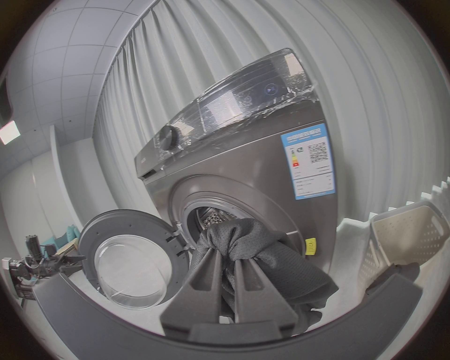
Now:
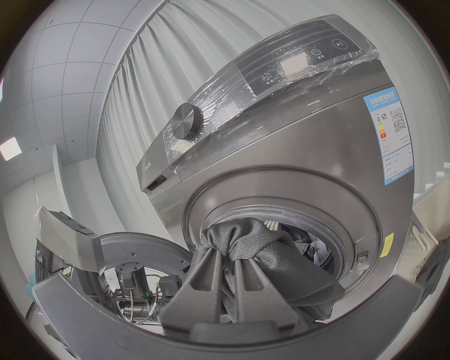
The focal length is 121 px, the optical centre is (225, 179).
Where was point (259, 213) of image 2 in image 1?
[213, 202]
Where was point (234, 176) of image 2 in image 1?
[198, 177]
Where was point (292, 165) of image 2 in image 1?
[229, 176]
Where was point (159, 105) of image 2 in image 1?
[157, 94]
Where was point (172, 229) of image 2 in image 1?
[160, 209]
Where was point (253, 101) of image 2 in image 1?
[205, 134]
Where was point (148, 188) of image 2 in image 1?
[143, 176]
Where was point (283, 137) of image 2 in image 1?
[223, 158]
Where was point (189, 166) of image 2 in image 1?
[171, 167]
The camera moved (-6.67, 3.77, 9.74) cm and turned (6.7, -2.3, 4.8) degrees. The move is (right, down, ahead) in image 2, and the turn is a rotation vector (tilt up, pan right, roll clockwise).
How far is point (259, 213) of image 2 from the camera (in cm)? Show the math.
In image 1: (213, 202)
Lens distortion: small
With the camera's turn undone = (213, 202) rotated by (-6.7, 2.3, -4.8) degrees = (220, 218)
Shift in x = 220 - 259 = -39 px
Pixels from centre = 220 - 225 = -5 px
Depth = (focal length · move right - pixels from centre · move ahead) / shift = (121 · (-6.67) - (-5) · 9.74) / (-39) = (-807.07 - (-48.7)) / (-39) = -758.37 / (-39) = 19.4 cm
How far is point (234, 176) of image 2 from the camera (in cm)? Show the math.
In image 1: (198, 177)
Lens distortion: small
With the camera's turn undone = (198, 177) rotated by (-6.7, 2.3, -4.8) degrees = (203, 193)
Shift in x = 203 - 234 = -31 px
Pixels from centre = 203 - 225 = -22 px
Depth = (focal length · move right - pixels from centre · move ahead) / shift = (121 · (-6.67) - (-22) · 9.74) / (-31) = (-807.07 - (-214.28)) / (-31) = -592.79 / (-31) = 19.1 cm
